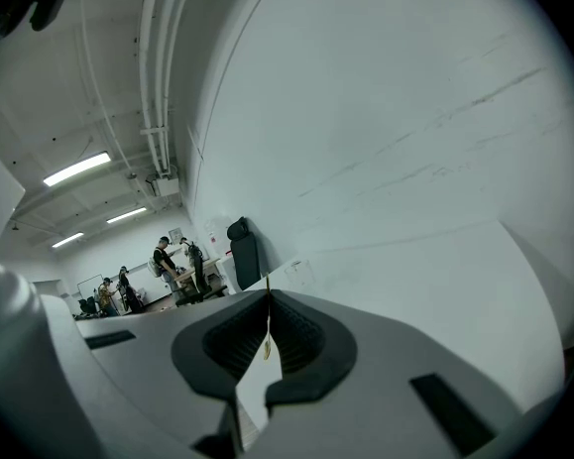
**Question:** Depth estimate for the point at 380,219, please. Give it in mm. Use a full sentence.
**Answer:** Looking through the camera, the point at 380,219 is about 498 millimetres away.

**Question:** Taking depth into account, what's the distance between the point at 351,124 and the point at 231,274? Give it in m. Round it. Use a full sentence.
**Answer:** From the point at 351,124 to the point at 231,274 it is 1.59 metres.

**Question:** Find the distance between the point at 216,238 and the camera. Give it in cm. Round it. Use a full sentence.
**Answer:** From where the picture was taken, the point at 216,238 is about 155 centimetres away.

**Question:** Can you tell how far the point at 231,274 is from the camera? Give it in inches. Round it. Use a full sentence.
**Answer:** Along the camera's viewing axis, the point at 231,274 is 59 inches out.

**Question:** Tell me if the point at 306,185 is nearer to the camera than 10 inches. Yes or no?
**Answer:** no

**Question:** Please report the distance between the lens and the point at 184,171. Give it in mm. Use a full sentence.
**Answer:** Seen from the camera, the point at 184,171 lies at a depth of 2700 millimetres.

